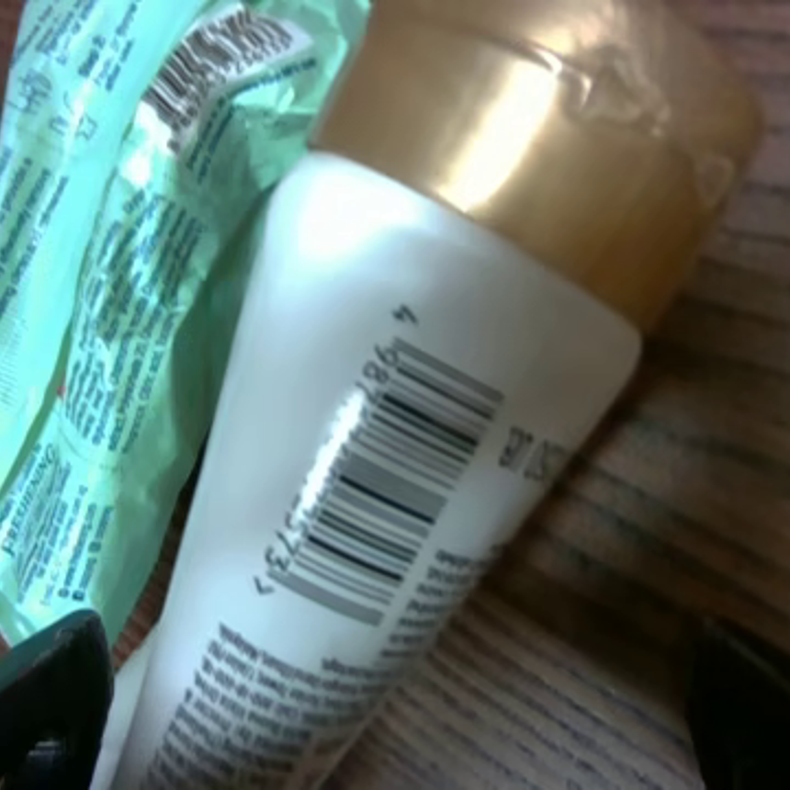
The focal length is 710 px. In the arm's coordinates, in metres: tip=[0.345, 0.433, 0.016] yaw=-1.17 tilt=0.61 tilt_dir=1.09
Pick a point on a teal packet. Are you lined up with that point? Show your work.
Teal packet: pixel (20, 437)
Going straight down, the gripper lands at: (396, 652)
Offset right in the picture ≈ -0.061 m
Offset up in the picture ≈ 0.027 m
Picture right, in the arm's axes = (cos(yaw), sin(yaw)) = (cos(-1.17), sin(-1.17)) = (0.390, -0.921)
Picture up, in the arm's axes = (-sin(yaw), cos(yaw)) = (0.921, 0.390)
Move = offset right × picture right + offset up × picture up = -0.061 × (0.390, -0.921) + 0.027 × (0.921, 0.390) = (0.001, 0.067) m
Target = tip + move = (0.345, 0.433) + (0.001, 0.067) = (0.346, 0.500) m
Distance to move = √(0.001² + 0.067²) = 0.067 m
Lined up (within 0.02 m)? 0.067 ≥ 0.02, so no
